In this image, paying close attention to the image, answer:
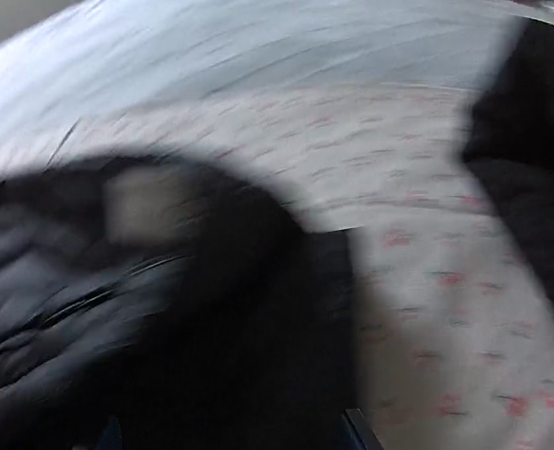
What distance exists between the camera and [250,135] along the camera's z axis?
1.196ft

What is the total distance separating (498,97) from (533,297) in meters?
0.136

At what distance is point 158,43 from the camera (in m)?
0.598

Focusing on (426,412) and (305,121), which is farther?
(305,121)

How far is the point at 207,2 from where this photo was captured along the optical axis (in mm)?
749

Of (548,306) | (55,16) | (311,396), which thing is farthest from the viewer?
(55,16)

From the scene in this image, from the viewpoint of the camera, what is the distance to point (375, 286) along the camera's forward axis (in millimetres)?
243

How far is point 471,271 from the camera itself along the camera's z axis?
243 millimetres

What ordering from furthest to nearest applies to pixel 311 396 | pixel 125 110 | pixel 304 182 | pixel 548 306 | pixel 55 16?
pixel 55 16
pixel 125 110
pixel 304 182
pixel 548 306
pixel 311 396

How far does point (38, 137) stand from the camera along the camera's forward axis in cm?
44.2

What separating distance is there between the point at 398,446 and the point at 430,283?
0.103 m

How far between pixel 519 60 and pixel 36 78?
0.732 metres

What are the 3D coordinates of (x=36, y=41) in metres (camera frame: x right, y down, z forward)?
(-0.609, -0.529, 0.881)

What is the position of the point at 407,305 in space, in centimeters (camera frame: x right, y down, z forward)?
(7.9, 4.5, 23.2)

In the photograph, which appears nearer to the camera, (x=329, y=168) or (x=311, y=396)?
(x=311, y=396)

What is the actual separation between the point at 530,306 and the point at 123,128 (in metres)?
0.406

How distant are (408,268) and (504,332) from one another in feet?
0.242

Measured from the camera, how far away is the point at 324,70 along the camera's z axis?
17.44 inches

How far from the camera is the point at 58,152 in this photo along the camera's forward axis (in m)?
0.403

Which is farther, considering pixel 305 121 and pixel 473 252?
pixel 305 121

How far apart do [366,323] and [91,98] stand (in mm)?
459

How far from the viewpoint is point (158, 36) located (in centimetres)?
63.3

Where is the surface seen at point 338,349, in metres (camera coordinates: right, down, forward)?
(0.031, 0.059, 0.191)
